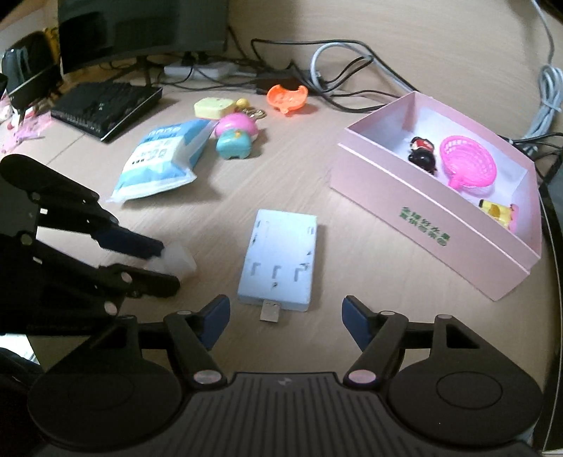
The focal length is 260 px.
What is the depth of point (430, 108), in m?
0.296
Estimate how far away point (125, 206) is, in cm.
24.3
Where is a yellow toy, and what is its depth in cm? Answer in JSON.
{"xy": [499, 212], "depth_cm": 19.0}
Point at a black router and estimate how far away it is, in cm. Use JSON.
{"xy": [105, 104], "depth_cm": 34.6}
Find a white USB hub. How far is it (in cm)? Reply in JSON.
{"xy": [279, 258], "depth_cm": 18.5}
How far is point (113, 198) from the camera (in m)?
0.223
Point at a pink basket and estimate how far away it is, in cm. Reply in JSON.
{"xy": [470, 165], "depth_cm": 26.3}
